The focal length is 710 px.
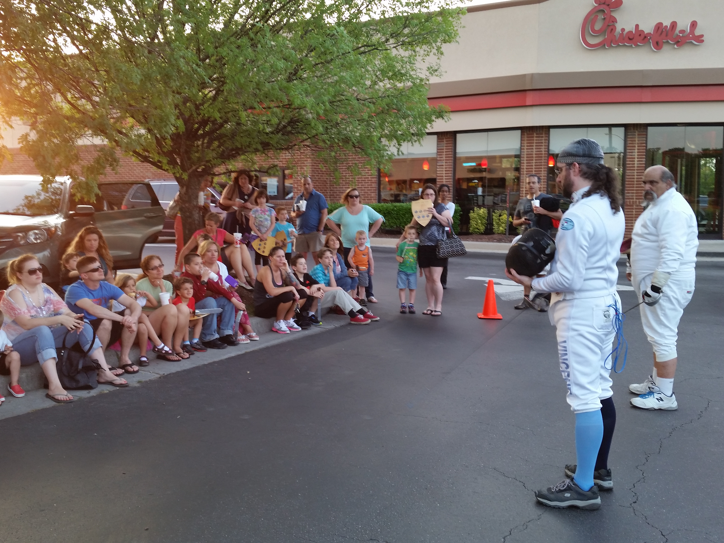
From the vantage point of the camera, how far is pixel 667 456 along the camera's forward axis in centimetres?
486

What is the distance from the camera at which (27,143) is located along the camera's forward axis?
6841mm

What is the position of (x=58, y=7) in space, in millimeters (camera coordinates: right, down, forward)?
(-3079, -2670, 7027)

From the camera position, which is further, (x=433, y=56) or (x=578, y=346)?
(x=433, y=56)

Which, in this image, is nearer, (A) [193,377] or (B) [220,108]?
(A) [193,377]

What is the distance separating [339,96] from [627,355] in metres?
5.00

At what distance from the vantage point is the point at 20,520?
3.71 metres

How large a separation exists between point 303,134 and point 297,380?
4.76m

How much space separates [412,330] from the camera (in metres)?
9.31

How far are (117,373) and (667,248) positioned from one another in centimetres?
499

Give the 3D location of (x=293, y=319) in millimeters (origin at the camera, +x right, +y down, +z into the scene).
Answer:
(-936, 656, 9577)

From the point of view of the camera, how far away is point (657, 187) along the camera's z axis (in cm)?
590

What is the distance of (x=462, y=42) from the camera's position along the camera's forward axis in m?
23.7

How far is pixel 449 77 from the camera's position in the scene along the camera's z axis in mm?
23918

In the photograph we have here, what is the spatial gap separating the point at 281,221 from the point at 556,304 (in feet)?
24.2

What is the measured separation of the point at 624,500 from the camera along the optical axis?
4.16 meters

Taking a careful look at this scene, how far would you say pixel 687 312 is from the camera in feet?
35.0

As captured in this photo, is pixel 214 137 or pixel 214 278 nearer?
pixel 214 278

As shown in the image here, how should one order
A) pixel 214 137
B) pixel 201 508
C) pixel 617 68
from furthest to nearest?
pixel 617 68 > pixel 214 137 > pixel 201 508

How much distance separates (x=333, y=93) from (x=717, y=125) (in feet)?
55.1

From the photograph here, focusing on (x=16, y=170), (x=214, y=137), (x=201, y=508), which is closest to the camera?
(x=201, y=508)

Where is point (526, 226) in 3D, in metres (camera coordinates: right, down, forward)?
(2.64, -0.72, 11.49)

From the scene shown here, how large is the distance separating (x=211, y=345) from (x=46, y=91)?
3287mm
